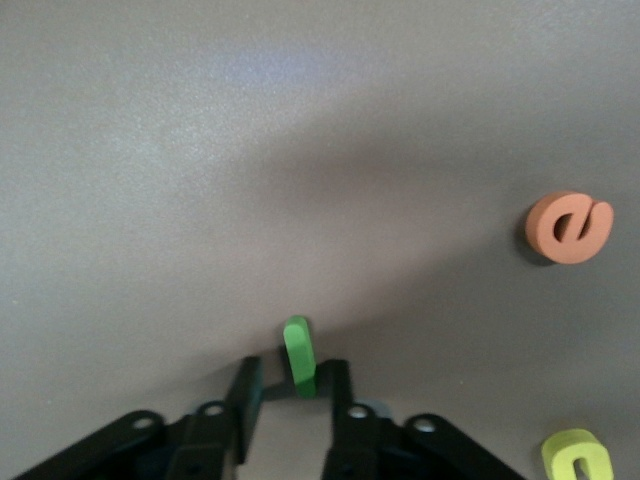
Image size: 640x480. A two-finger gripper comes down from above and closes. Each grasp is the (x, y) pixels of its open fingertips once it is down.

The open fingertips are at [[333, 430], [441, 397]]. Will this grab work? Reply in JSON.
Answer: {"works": false, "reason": "misses"}

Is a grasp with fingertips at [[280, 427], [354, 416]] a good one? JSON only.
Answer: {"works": false, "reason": "misses"}

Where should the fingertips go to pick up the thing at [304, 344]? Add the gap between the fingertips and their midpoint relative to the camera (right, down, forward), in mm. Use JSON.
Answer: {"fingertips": [[263, 360], [342, 347]], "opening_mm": 32, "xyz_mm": [-8, 45, 153]}

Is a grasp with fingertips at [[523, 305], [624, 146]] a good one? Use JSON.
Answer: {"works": true}

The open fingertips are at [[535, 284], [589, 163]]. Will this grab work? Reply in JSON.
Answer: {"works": true}

